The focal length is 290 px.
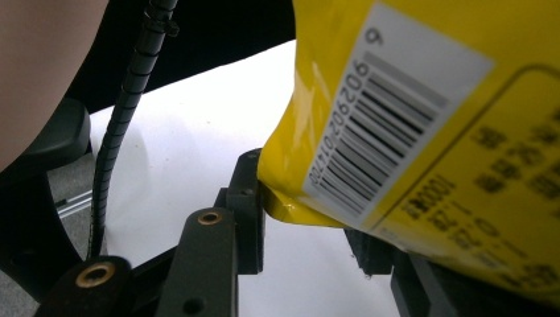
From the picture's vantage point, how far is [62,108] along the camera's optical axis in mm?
243

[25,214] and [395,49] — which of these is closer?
[395,49]

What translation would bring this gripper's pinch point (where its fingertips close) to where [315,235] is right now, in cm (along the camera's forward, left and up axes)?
(10.0, -1.7, -5.1)

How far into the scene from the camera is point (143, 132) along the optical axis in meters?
0.315

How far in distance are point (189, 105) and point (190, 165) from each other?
0.323 feet

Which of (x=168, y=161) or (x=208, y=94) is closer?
(x=168, y=161)

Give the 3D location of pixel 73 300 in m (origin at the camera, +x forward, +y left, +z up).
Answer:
(0.052, 0.038, -0.026)

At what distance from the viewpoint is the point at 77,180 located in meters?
1.209

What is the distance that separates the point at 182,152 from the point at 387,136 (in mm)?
265

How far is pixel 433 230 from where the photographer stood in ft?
0.170

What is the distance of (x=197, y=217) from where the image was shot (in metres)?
0.075

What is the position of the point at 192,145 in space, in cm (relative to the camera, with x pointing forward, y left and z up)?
(29.2, 8.9, 1.2)

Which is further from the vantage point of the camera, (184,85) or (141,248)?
(184,85)

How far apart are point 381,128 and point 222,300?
4.1cm

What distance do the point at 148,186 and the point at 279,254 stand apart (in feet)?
0.456

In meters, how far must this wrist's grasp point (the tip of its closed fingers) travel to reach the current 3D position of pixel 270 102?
0.226

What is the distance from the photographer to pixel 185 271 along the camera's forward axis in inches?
2.27

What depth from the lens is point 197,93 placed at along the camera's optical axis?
0.354 metres

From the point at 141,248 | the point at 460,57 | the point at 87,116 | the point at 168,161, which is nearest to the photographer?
the point at 460,57

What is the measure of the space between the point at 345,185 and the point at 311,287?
0.150 m

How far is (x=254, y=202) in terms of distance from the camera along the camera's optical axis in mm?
81

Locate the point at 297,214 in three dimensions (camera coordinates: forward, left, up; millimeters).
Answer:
(85, -5, -17)

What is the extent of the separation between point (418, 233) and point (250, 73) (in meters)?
0.347

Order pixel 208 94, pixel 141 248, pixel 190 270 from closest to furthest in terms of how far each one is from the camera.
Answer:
pixel 190 270 → pixel 141 248 → pixel 208 94

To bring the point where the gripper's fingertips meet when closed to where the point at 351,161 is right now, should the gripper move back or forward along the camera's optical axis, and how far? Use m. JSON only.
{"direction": "back", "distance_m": 0.056}

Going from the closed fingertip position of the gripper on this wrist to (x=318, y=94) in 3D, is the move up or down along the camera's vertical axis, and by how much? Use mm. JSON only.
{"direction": "up", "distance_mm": 19}

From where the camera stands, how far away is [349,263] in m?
0.196
